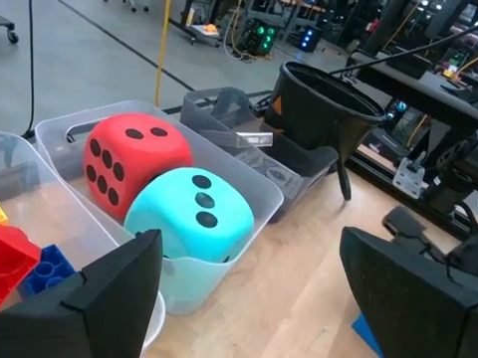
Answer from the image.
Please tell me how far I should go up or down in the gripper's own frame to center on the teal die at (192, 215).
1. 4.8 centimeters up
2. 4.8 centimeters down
2. 4.8 centimeters down
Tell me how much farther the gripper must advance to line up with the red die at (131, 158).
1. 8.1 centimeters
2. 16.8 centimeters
2. 16.8 centimeters
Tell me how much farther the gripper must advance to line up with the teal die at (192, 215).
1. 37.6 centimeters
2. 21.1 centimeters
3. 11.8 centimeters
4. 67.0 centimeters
3. 11.8 centimeters
